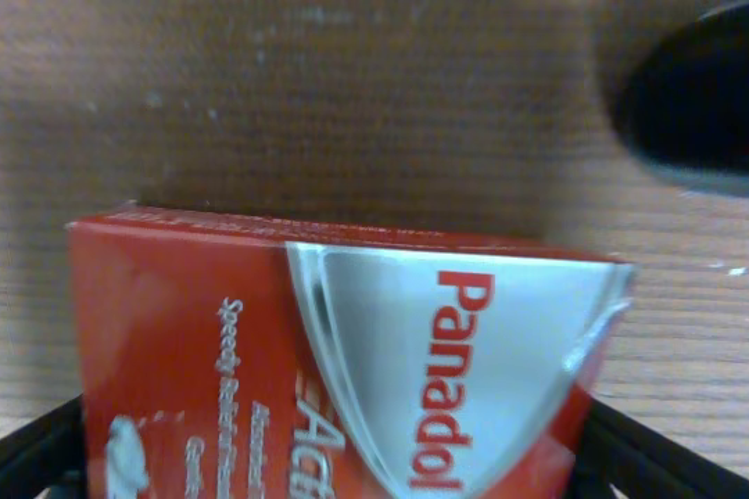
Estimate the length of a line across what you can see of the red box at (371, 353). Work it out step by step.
Real size ≈ 8.1 cm
Edges: (81, 353), (599, 353)
Size in the image = 599 − 81 = 518 px
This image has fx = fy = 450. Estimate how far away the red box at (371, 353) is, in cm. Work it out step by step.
Distance from the camera = focal length × real size ÷ size in the image = 450 × 8.1 ÷ 518 = 7.0 cm
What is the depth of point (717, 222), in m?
0.101
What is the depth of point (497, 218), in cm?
9.9
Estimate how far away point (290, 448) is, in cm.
6.7
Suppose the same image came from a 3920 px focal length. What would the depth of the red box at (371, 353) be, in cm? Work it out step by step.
Distance from the camera = focal length × real size ÷ size in the image = 3920 × 8.1 ÷ 518 = 61.3 cm
